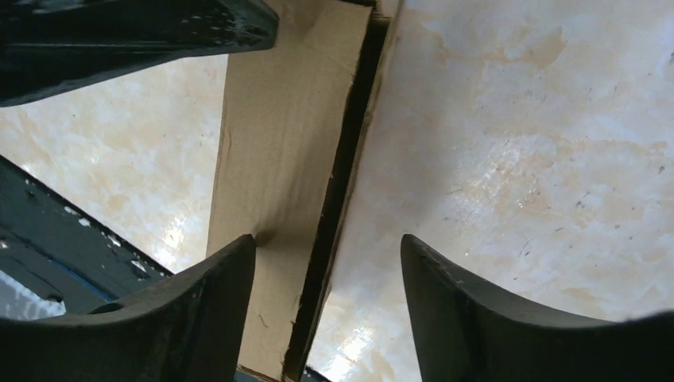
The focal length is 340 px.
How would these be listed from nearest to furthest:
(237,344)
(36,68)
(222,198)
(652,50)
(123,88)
1. (36,68)
2. (237,344)
3. (222,198)
4. (652,50)
5. (123,88)

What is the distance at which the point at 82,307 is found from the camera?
1.060 feet

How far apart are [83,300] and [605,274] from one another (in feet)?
1.380

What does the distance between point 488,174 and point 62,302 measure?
0.395 m

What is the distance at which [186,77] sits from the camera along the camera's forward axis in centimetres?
23.5

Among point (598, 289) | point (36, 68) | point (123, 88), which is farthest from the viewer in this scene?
point (123, 88)

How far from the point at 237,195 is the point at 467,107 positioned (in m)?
0.138

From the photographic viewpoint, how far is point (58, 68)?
0.086m

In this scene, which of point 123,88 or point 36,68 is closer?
point 36,68

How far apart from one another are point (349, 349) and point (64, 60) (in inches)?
10.01

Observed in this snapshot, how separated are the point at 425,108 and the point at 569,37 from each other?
7.9 cm

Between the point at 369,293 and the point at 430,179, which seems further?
the point at 369,293

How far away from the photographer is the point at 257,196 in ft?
0.456

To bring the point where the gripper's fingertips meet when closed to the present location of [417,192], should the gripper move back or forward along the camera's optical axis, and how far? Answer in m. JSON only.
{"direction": "forward", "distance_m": 0.070}

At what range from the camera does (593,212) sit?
0.197 m

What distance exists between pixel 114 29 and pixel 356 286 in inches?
8.27

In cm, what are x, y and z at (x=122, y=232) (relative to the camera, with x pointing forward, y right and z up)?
(29.3, -18.5, -3.4)

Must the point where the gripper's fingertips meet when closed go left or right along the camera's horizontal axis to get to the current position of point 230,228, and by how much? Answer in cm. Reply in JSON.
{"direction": "left", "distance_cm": 4.1}

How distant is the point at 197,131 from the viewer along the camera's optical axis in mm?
246

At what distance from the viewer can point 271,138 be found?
131mm

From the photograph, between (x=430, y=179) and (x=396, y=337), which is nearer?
(x=430, y=179)

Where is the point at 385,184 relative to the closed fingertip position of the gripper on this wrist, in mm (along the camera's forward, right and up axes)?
(74, 35, 26)

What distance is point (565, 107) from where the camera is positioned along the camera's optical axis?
0.606ft

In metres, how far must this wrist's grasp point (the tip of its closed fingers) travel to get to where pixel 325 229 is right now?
0.005

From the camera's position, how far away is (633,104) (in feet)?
0.580

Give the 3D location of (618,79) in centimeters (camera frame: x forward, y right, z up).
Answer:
(17.5, 14.5, 5.9)

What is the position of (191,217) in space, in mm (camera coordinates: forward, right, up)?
(270, -115, -19)
